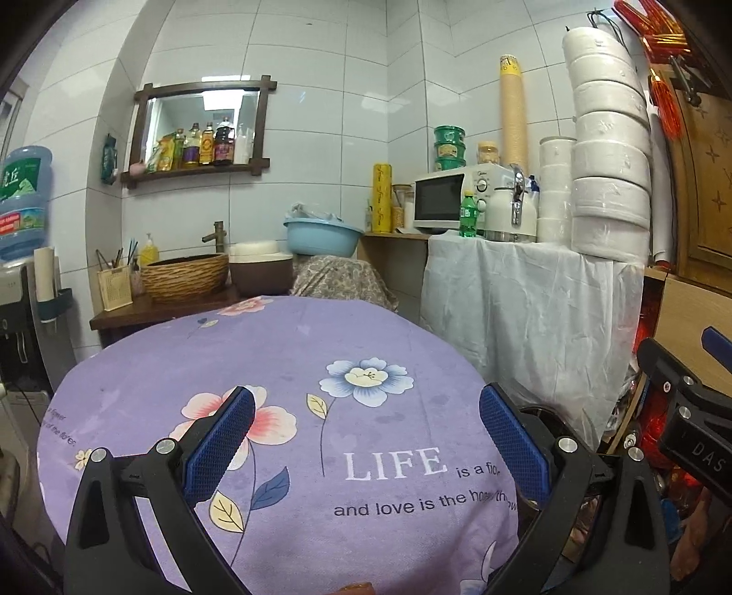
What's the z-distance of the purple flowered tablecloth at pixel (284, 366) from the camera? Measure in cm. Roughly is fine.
44 cm
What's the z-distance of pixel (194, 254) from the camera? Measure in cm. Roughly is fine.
115 cm
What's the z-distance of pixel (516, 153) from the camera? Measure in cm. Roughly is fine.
91 cm
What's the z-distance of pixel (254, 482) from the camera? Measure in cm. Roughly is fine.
21 cm
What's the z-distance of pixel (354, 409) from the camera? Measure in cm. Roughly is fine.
34 cm
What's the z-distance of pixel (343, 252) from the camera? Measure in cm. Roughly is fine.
113 cm
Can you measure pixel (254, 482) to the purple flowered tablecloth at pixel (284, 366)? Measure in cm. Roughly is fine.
24 cm
